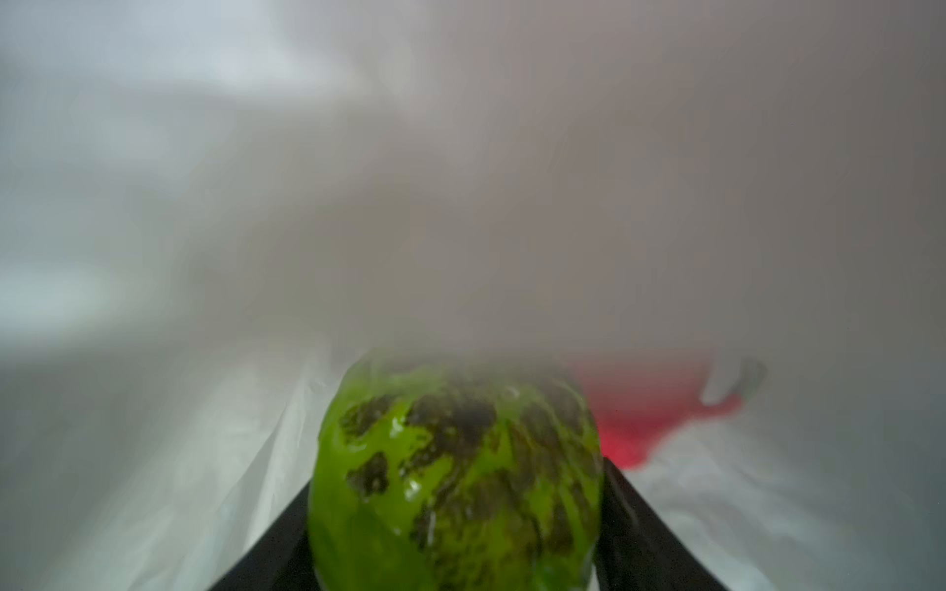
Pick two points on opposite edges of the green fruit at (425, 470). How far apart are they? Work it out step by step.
Real span ≈ 6.0 cm
Opposite edges: (314, 470), (601, 470)
Span in pixels = 601 - 314 = 287 px
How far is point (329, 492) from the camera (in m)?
0.06
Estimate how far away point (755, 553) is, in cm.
15.3
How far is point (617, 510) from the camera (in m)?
0.07
